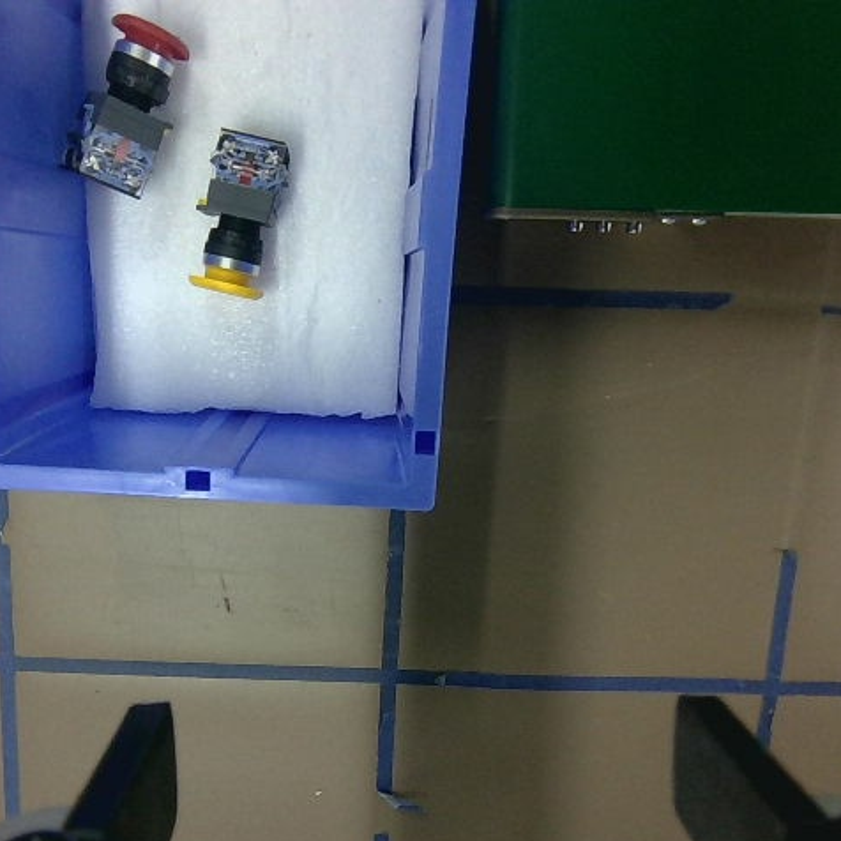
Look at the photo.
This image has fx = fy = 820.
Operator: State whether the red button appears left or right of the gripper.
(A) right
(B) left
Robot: B
